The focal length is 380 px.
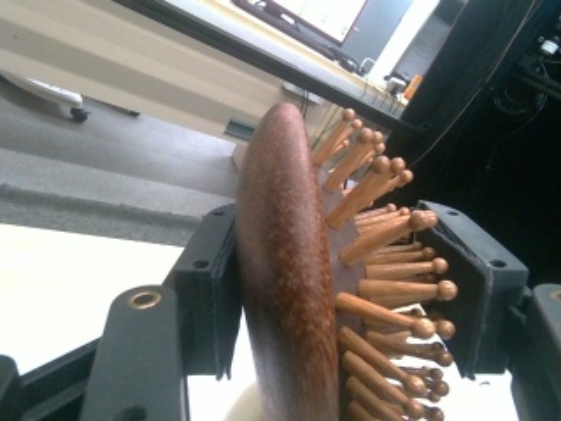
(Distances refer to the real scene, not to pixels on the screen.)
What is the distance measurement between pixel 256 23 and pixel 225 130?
38.0 centimetres

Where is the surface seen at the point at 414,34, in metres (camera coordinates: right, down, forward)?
(1.414, -1.858, 3.942)

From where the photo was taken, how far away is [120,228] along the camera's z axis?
126.3 centimetres

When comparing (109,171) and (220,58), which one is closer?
(220,58)

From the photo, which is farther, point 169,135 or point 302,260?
point 169,135

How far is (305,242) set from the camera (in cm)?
7.6

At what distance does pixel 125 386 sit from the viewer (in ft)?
0.18

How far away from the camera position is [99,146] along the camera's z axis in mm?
1574

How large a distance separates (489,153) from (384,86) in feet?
1.66

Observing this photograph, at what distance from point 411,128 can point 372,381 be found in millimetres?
1266

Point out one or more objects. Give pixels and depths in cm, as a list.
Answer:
- hairbrush (286, 264): 7.5 cm

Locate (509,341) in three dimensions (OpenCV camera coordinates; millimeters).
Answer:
(49, 28, 79)

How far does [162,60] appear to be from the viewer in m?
1.18

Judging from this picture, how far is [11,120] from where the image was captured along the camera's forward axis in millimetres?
1435

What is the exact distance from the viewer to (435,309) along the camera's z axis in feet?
0.31

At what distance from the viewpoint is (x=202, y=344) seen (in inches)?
3.30

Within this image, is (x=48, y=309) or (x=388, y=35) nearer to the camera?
(x=48, y=309)

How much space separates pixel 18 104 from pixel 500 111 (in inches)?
71.02
